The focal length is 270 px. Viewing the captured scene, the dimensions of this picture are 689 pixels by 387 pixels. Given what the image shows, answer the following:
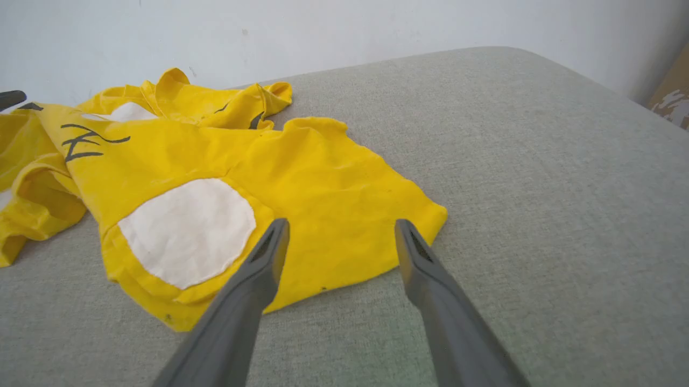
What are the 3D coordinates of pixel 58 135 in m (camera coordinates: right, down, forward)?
(-0.225, -0.044, 0.202)

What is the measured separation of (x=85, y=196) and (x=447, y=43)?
57.4cm

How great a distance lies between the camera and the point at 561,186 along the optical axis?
0.537 feet

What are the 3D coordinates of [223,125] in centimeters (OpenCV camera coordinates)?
(-9.7, -5.4, 21.5)

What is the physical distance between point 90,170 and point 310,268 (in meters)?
0.165

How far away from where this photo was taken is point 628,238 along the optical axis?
136mm

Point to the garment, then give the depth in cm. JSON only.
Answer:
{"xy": [322, 188], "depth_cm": 16.4}

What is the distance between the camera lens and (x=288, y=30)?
18.63 inches

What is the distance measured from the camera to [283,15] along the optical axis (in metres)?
0.456

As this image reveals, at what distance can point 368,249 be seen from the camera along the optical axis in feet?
0.464

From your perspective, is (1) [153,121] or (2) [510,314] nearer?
(2) [510,314]

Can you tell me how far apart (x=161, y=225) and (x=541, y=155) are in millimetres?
245

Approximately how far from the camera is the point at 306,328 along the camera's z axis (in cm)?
12.7

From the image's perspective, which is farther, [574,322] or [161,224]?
[161,224]

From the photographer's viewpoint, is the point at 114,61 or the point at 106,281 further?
the point at 114,61

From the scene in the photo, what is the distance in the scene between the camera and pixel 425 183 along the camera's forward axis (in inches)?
6.90

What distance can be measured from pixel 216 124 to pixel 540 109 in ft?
0.899

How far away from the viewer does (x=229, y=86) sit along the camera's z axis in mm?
532
